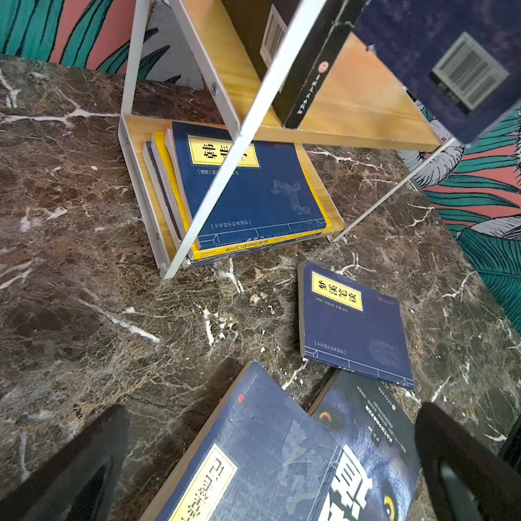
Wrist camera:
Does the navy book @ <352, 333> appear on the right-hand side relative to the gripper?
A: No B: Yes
B
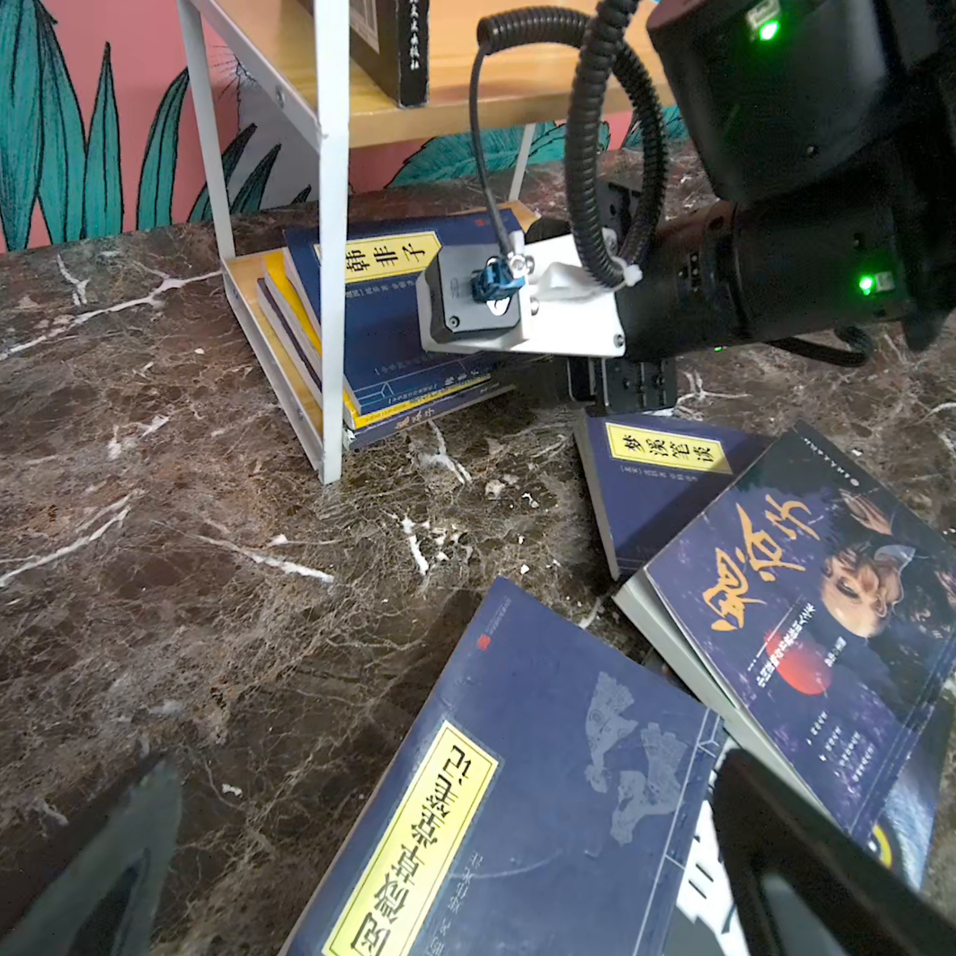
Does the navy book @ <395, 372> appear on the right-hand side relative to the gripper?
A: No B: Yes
A
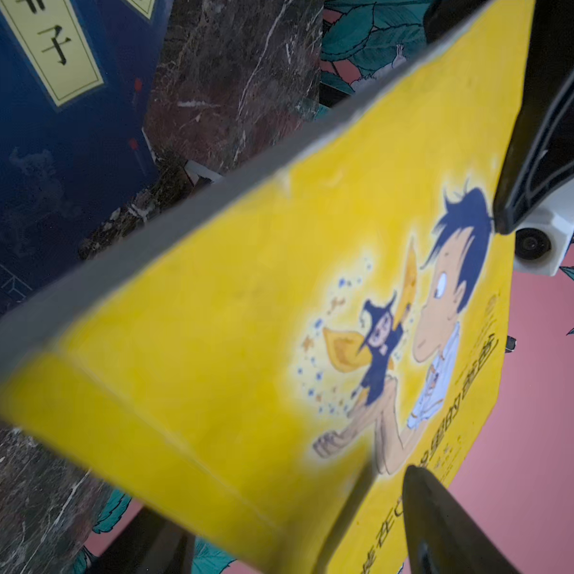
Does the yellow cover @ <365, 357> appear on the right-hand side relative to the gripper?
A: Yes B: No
A
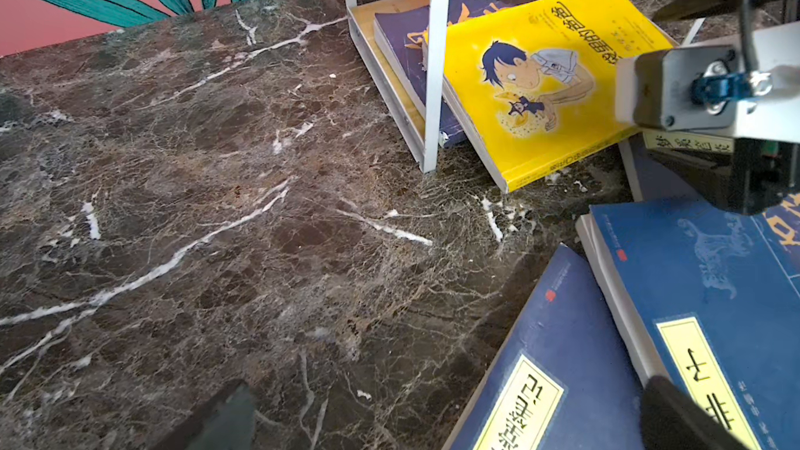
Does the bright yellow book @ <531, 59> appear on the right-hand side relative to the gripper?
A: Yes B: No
A
